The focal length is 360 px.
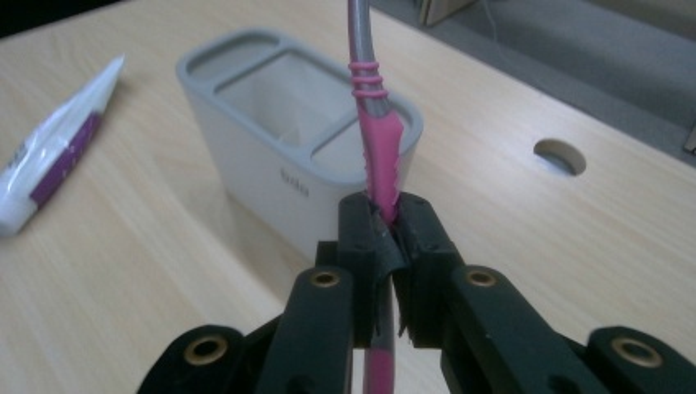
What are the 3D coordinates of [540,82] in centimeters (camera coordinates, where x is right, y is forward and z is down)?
(87.5, 159.3, -51.9)

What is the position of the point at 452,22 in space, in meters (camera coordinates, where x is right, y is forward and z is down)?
(0.555, 1.858, -0.924)

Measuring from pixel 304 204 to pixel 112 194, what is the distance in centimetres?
19.3

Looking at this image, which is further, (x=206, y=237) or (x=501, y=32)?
(x=501, y=32)

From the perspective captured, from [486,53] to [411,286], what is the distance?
189.6 cm

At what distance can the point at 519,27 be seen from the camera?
73.52 inches

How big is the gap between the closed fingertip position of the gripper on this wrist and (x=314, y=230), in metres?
0.113

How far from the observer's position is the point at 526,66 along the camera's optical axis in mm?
1660

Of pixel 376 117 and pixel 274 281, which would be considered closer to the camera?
pixel 376 117

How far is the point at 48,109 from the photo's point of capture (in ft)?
1.142

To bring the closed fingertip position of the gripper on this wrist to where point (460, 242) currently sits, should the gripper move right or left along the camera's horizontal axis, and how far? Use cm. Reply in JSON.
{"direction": "right", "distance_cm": 8.2}

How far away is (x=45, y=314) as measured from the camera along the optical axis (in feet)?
0.776

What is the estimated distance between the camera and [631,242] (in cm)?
29.4

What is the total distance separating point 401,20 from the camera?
1866 millimetres

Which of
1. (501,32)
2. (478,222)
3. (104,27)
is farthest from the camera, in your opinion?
(501,32)

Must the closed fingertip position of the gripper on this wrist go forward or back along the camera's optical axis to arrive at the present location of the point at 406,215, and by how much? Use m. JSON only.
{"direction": "back", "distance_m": 0.020}

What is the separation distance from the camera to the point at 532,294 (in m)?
0.261

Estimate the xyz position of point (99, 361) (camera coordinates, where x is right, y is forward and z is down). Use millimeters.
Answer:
(-155, 222, 103)

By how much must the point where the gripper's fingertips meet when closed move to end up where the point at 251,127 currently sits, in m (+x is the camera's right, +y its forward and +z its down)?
(-0.058, 0.072, -0.045)

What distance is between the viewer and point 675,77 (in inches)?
66.05

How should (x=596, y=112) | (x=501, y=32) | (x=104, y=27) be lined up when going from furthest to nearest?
(x=501, y=32) → (x=596, y=112) → (x=104, y=27)

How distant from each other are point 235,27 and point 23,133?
0.841 feet

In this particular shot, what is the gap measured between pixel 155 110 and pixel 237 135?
0.207 meters

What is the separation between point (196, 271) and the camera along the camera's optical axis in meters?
0.259

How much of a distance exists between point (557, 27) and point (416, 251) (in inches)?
91.56

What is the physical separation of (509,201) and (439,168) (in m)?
0.067

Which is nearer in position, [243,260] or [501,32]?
[243,260]
